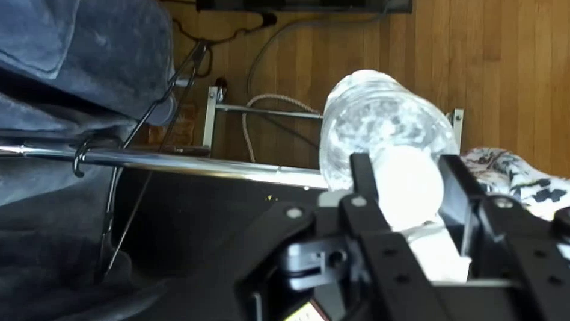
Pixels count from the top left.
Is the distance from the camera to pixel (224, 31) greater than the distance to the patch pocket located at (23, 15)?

Yes

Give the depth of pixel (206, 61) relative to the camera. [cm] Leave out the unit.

138.3

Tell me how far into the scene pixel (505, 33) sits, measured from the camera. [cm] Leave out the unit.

132.7

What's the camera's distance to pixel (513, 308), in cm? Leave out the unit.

8.9

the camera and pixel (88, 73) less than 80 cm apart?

Yes

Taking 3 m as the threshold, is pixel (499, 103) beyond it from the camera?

No

